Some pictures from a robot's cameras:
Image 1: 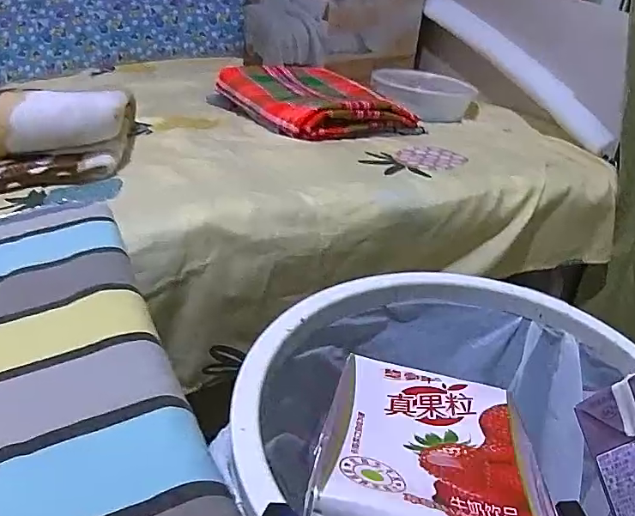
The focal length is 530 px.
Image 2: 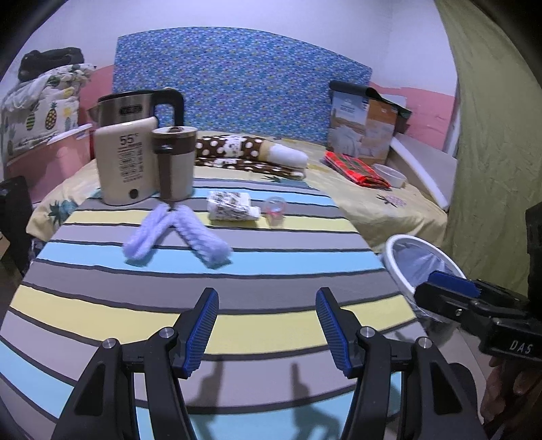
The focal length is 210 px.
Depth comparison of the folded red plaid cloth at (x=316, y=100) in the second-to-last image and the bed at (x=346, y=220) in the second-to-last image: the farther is the folded red plaid cloth.
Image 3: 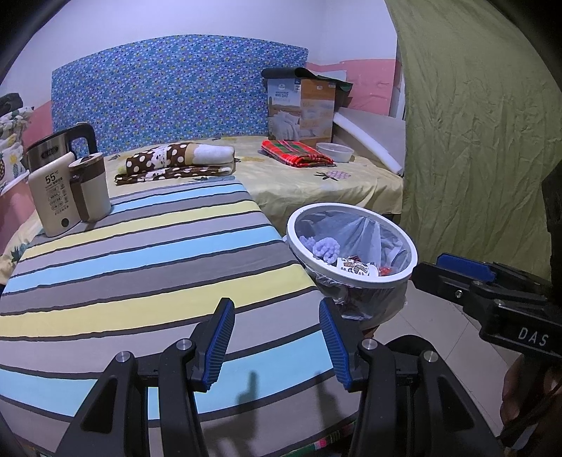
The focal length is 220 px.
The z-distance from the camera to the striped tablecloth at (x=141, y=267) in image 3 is 10.1 inches.
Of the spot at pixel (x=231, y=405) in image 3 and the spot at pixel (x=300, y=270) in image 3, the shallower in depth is the spot at pixel (x=231, y=405) in image 3.
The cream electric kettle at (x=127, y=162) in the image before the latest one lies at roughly 11.6 inches from the camera.
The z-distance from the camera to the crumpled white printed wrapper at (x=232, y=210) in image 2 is 12.5 inches.
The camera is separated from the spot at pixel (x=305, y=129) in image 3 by 47.9 inches.
